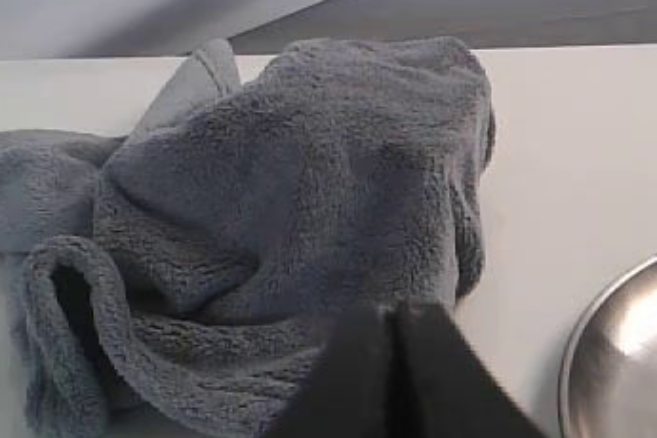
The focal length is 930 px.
**From the jaws, how far left or right is the towel at (265,225) in inches? Positive means right.**
-1.9

**How far in front of the end effector tip, along its axis, is the towel at (265,225) in inches?**
9.5

